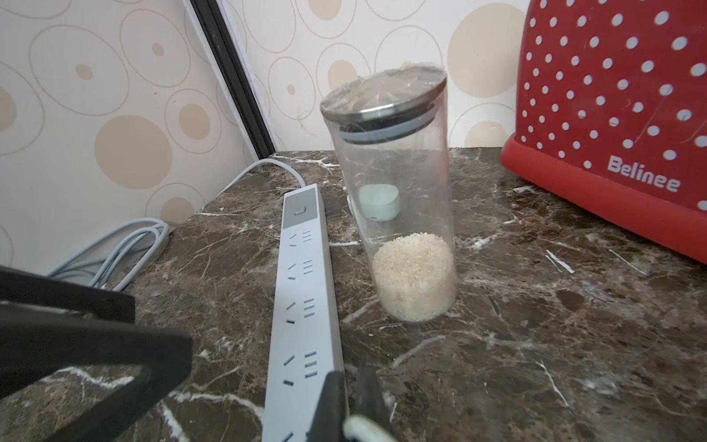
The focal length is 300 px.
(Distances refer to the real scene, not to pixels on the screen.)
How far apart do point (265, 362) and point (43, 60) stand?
44.3 centimetres

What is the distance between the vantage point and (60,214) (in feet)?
1.274

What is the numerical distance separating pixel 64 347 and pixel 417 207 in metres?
0.152

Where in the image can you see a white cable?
[381, 439]

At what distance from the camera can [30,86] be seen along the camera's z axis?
1.158 ft

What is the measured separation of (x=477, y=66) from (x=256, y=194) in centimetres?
36.5

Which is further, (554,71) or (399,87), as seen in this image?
(554,71)

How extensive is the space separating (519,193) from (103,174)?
544 mm

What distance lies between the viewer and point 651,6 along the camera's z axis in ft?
0.566

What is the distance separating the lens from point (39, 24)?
13.96 inches

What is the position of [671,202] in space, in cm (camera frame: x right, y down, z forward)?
(21.0, -1.1, 19.8)

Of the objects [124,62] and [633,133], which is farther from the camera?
[124,62]

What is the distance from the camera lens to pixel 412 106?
0.137 m

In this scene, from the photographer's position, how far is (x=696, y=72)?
0.165 m

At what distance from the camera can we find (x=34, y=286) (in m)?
0.123

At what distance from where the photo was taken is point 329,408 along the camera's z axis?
0.247ft

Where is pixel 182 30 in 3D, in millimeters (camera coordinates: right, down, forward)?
(-289, -301, 498)
